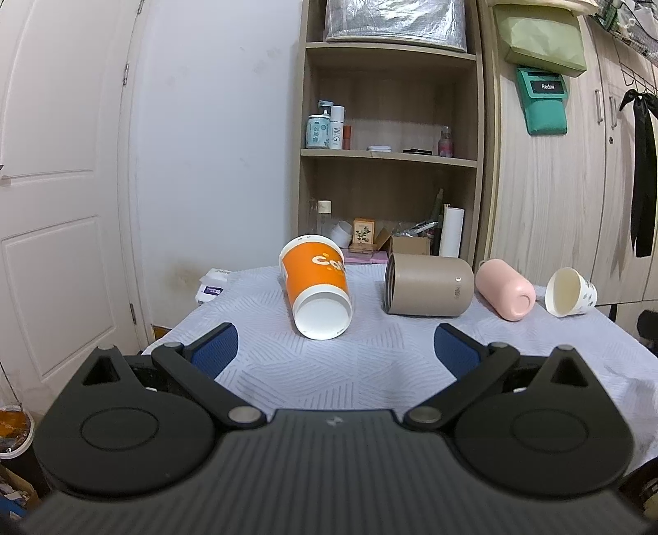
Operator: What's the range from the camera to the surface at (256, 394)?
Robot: 21.4 cm
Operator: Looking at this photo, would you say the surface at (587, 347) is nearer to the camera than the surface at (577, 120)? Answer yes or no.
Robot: Yes
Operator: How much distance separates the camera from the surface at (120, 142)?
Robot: 103.1 cm
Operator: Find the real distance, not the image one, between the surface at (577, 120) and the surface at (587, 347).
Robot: 65.8 cm
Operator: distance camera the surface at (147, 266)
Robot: 126.0 cm
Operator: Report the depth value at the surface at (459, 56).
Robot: 62.5 cm
